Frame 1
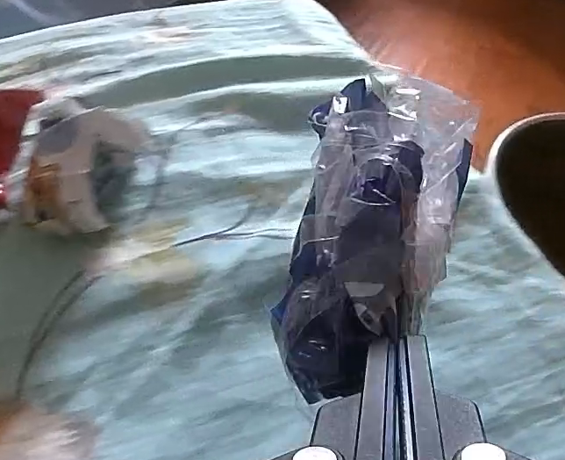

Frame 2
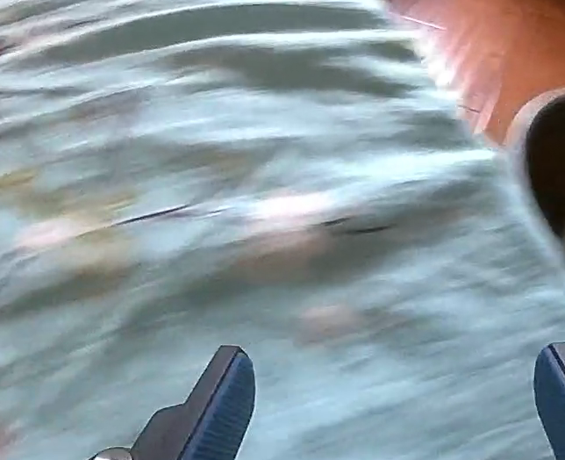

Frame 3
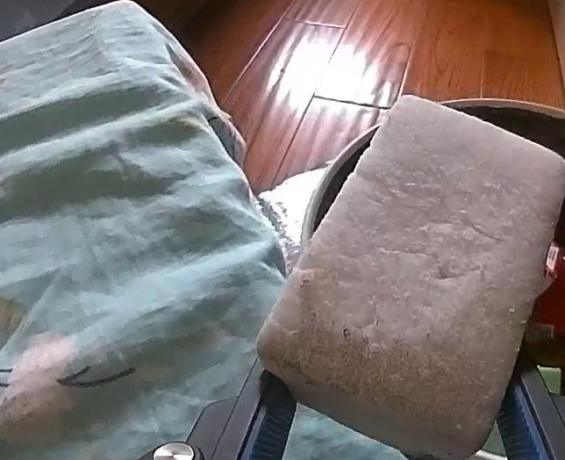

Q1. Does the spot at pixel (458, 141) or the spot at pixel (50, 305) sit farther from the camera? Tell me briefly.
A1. The spot at pixel (50, 305).

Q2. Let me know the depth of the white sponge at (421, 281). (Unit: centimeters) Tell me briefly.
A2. The white sponge at (421, 281) sits about 10 centimeters away.

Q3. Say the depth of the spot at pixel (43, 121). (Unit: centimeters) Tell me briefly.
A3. Close to 25 centimeters.

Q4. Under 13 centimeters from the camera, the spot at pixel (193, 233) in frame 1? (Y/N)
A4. N

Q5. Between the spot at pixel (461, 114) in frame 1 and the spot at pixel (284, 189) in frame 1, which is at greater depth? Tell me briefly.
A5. The spot at pixel (284, 189) in frame 1 sits farther back.

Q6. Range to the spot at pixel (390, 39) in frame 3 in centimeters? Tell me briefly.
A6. Approximately 119 centimeters.

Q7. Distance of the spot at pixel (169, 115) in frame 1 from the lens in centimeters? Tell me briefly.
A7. Somewhere near 28 centimeters.

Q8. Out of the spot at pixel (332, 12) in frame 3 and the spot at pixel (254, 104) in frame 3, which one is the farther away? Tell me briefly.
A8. The spot at pixel (332, 12) in frame 3 sits farther back.

